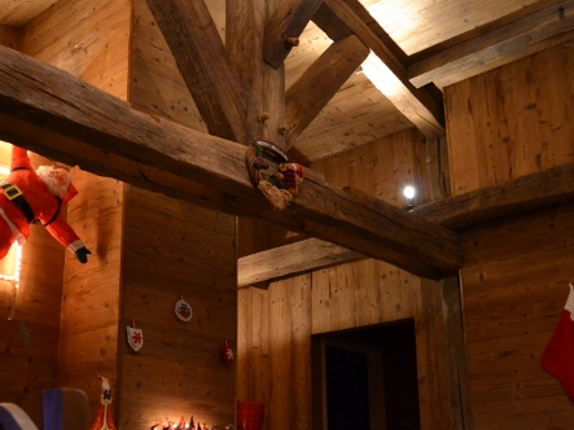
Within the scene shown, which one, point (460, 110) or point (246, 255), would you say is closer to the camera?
point (460, 110)

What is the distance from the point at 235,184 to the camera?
14.0ft

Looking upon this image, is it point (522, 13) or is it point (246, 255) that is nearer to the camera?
point (522, 13)

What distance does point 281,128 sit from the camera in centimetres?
471

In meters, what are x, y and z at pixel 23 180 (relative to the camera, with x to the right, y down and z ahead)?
(-1.59, -0.21, 4.95)

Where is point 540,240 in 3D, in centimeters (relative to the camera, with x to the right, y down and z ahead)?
(174, 18, 590)

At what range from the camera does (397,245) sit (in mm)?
5605

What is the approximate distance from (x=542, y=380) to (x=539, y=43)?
2.39 metres

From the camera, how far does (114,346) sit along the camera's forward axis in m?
5.03

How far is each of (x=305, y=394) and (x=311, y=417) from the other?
227 mm

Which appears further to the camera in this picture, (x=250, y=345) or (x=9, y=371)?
(x=250, y=345)

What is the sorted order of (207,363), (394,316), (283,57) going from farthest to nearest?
(394,316), (207,363), (283,57)

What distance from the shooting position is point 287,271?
756cm

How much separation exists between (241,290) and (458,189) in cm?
283

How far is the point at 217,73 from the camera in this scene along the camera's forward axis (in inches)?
173

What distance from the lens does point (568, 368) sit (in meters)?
5.48

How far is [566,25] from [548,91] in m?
0.49

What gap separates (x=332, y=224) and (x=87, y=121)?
75.9 inches

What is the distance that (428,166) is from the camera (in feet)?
24.7

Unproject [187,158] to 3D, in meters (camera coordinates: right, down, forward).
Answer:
(-0.48, -0.27, 3.99)

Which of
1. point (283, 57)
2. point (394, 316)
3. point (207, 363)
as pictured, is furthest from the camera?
point (394, 316)

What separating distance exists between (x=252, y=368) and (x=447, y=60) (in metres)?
3.46

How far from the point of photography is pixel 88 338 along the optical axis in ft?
17.1
